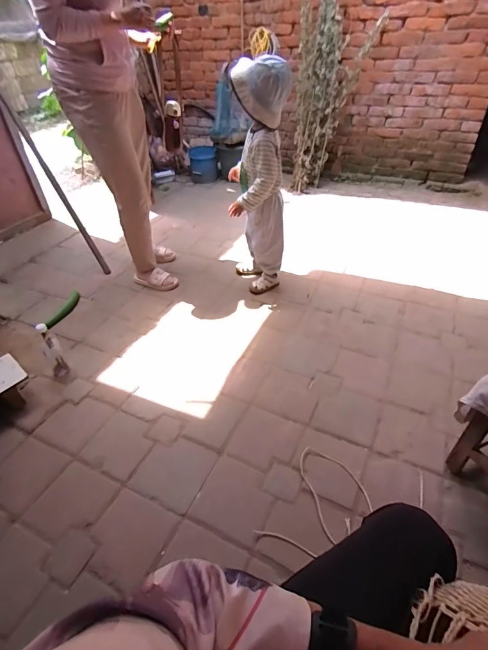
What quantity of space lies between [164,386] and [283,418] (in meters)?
0.463

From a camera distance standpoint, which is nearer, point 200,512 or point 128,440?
point 200,512

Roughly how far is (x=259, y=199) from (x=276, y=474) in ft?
3.421

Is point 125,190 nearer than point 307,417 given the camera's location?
No

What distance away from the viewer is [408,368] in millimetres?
1396

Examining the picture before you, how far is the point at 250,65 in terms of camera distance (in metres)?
1.233

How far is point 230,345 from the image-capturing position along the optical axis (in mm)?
1535

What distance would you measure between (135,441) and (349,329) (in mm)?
991

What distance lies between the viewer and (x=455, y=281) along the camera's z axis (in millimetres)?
1887

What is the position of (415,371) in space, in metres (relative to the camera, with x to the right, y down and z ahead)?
(0.663, 0.179, 1.389)

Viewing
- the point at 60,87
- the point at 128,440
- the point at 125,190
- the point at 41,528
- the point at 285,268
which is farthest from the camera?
the point at 285,268

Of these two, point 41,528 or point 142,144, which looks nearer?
point 41,528

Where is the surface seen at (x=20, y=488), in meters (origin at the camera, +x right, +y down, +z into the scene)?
(-0.671, 0.492, 1.082)

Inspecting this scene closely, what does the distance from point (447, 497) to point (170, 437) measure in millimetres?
847

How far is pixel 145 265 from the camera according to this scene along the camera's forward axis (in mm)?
1865

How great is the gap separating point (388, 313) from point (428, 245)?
831mm

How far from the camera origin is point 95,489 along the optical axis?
3.467ft

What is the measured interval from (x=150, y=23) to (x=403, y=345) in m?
1.606

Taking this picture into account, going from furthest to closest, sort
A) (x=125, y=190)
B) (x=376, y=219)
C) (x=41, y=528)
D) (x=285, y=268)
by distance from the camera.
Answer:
(x=376, y=219) → (x=285, y=268) → (x=125, y=190) → (x=41, y=528)

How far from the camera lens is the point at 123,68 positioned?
1.416m

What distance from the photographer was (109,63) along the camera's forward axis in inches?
53.04

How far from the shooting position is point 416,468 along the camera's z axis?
1.076m

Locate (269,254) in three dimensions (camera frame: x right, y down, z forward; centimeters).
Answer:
(12.0, -33.2, 170.7)
